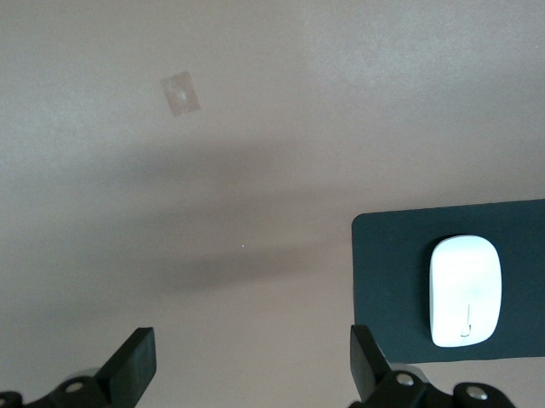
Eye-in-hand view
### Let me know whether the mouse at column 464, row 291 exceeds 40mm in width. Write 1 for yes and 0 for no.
1

